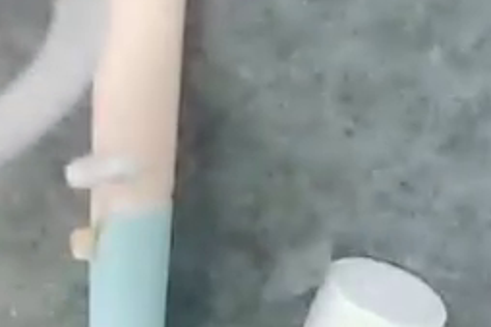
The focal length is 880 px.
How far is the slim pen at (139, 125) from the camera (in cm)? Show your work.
Real size: about 1.2 cm
Endpoints: (94, 123), (177, 127)
Apparent size = sqrt((177 - 94)^2 + (127 - 123)^2) = 83 px
Depth = focal length * real size / apparent size = 880 * 1.2 / 83 = 12.7 cm
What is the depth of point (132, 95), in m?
0.121
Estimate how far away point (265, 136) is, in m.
0.133
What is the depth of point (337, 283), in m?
0.134
